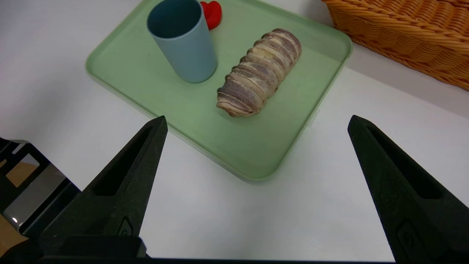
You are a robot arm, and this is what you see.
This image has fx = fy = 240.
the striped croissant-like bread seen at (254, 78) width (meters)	0.07
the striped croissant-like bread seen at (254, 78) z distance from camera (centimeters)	31
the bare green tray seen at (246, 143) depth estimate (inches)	13
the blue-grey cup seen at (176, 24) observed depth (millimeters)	327
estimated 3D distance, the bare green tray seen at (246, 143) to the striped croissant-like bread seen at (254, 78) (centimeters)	9
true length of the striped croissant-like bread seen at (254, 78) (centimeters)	15
